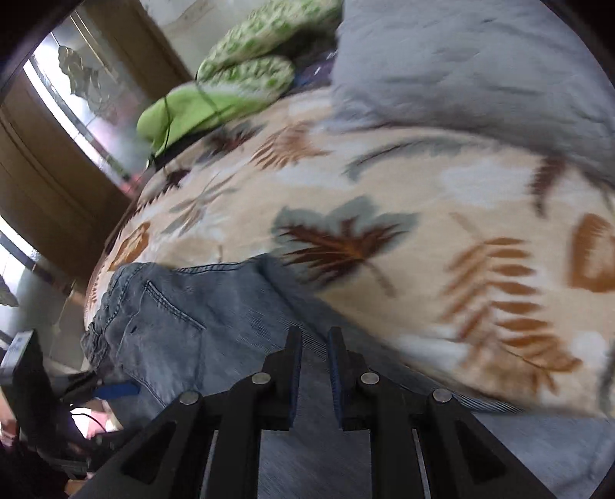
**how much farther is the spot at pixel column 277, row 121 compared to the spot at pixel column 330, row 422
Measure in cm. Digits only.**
30.0

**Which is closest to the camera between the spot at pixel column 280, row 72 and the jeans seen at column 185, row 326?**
jeans seen at column 185, row 326

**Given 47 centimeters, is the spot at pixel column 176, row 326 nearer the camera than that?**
yep

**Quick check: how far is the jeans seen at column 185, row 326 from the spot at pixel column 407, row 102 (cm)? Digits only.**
38.2

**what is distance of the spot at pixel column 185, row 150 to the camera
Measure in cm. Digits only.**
44.5

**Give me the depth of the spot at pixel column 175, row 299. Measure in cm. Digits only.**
20.7

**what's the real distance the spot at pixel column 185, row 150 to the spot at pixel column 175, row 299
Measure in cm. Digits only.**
42.5

